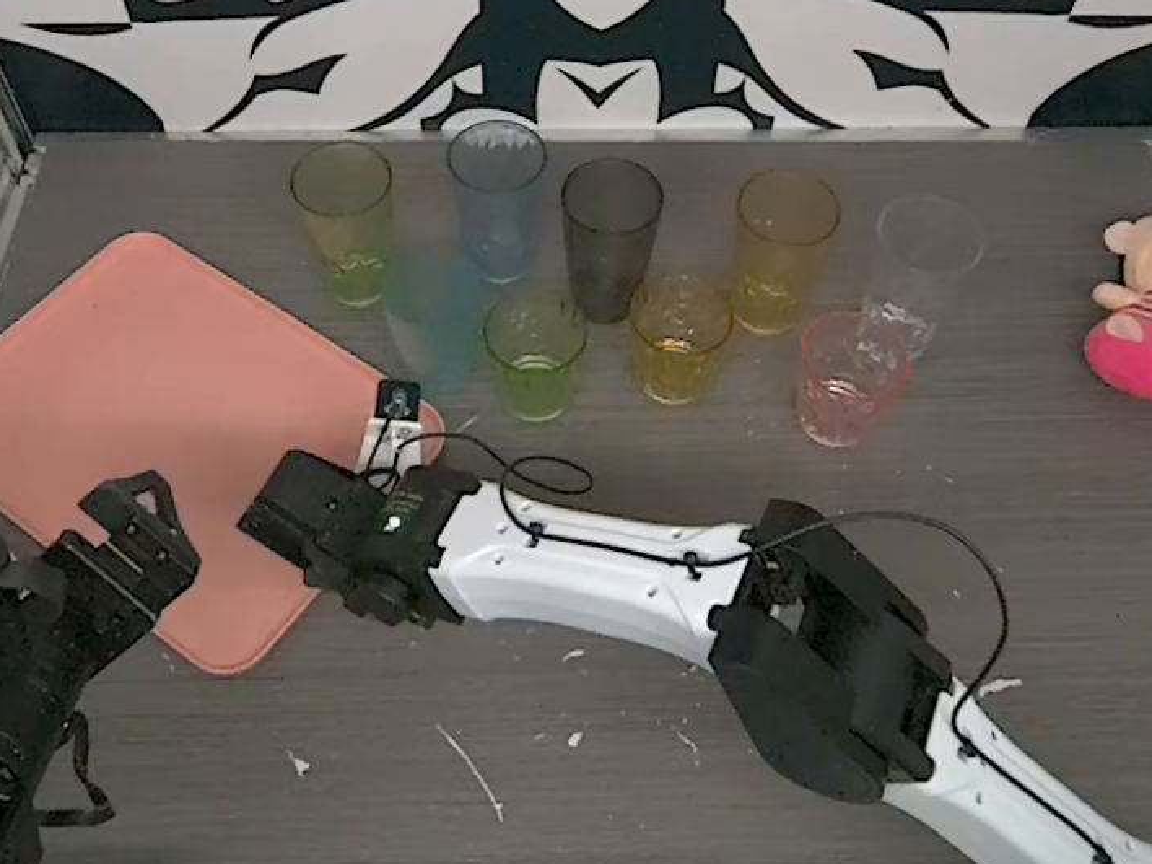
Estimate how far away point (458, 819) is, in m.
0.835
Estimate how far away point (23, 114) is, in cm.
127.2
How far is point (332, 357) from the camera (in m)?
1.064
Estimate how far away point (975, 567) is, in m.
0.580
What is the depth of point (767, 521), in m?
0.604
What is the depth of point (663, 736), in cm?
86.9
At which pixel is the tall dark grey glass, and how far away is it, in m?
(612, 207), 1.022 m
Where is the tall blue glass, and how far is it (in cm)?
(497, 165), 106.6 cm
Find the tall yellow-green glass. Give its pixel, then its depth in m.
(340, 187), 1.015 m
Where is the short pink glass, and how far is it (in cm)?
(855, 362), 103.1 cm
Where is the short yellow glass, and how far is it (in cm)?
(676, 321), 104.9 cm
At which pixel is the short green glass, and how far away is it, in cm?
(531, 336), 106.0 cm
